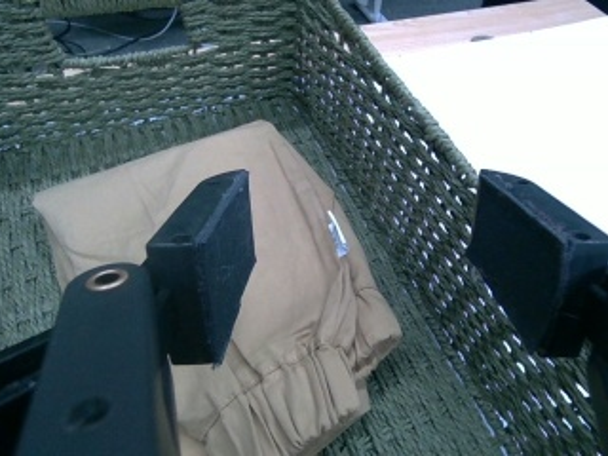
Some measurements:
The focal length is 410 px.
lens-to-pixel column 272, row 420 distance (centimeters): 19
the tan garment at column 285, row 263 camera depth (centimeters): 25
